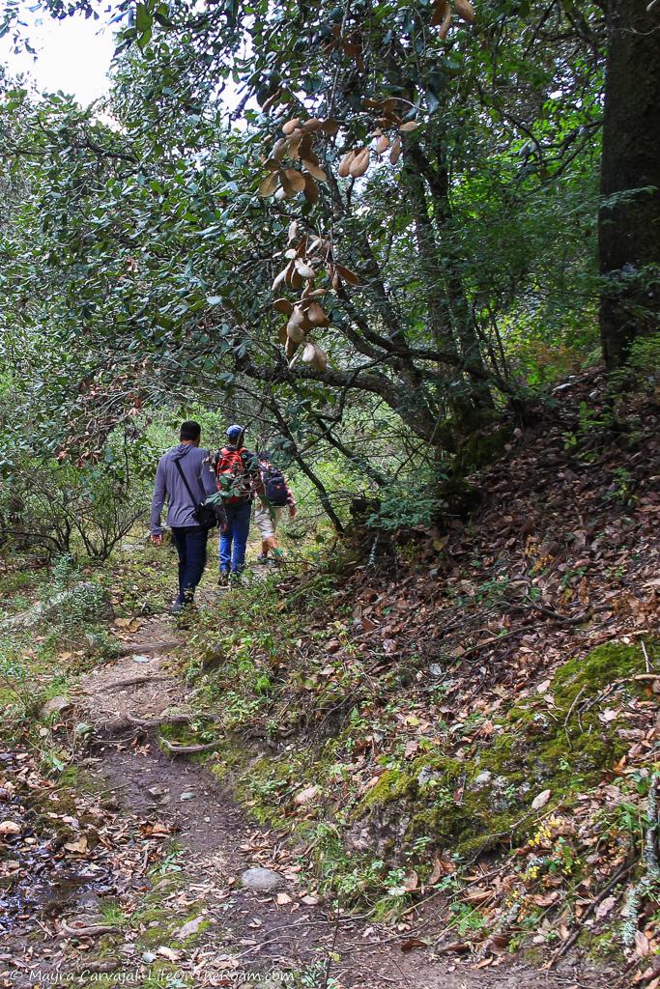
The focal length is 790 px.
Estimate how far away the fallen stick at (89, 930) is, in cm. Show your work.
Endpoints: (60, 928), (121, 932)
Actual size ≈ 33.8 cm
Apparent size = √((121 − 60)² + (932 − 928)²) = 61 px
Distance = focal length × actual size / apparent size = 790 × 33.8 / 61 = 437.7 cm
